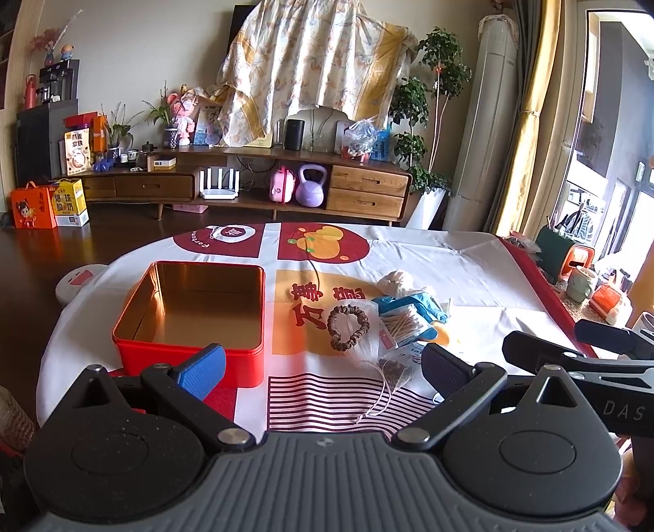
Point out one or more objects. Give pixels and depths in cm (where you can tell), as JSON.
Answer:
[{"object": "red tin box", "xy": [192, 311], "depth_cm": 44.0}, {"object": "drawstring", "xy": [380, 360], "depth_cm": 38.4}, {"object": "brown scrunchie", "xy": [348, 327], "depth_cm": 42.1}, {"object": "wooden media cabinet", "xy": [266, 184]}, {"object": "white cloth", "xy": [450, 270], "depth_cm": 68.9}]

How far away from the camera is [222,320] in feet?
1.42

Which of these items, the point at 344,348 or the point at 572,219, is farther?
the point at 572,219

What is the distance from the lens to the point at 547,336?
0.50 metres

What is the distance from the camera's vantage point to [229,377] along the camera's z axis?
1.058 ft

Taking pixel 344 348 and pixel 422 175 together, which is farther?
pixel 422 175

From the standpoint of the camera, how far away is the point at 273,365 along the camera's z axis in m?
0.38

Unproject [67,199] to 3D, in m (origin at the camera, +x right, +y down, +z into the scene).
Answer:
(-1.730, -0.495, 1.479)

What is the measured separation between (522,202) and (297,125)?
157.9 centimetres

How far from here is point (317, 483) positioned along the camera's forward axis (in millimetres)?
45

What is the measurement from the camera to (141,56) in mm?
1471

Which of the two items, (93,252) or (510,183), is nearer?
(93,252)

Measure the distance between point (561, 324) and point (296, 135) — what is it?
6.070 feet

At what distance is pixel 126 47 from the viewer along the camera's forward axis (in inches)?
55.16

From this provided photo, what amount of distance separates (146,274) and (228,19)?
2.02 meters

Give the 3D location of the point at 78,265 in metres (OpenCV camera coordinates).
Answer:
(-1.353, -0.039, 1.288)

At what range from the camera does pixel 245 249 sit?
2.087ft

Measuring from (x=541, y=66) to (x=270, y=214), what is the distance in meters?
2.14
